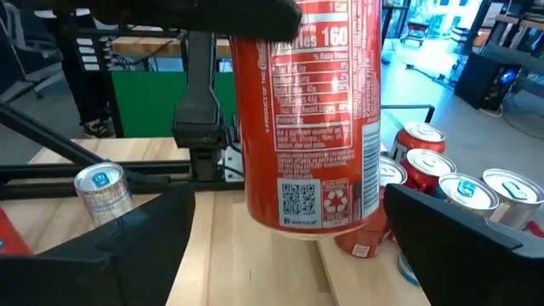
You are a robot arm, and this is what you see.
Q: If this photo were flipped top-to-bottom, on which side would the tall silver can at <518, 190> appear, right or left?
(A) right
(B) left
A: A
Q: Is the white black-rimmed can at <100, 185> inside a full-height crop that spans from the image's left edge to the gripper?
(A) no
(B) yes
A: B
Q: To slide the tall silver can at <518, 190> toward the white black-rimmed can at <100, 185>, which way do I push it, left or right, from the camera's view?
(A) right
(B) left
A: B
Q: Does a rightward nudge carry the Coca-Cola can at <418, 136> toward the centre or away from the centre of the image?
(A) away from the centre
(B) toward the centre
A: A
Q: To hide the Coca-Cola can at <418, 136>, which half of the photo should you cover, the right or left?
(A) right
(B) left
A: A
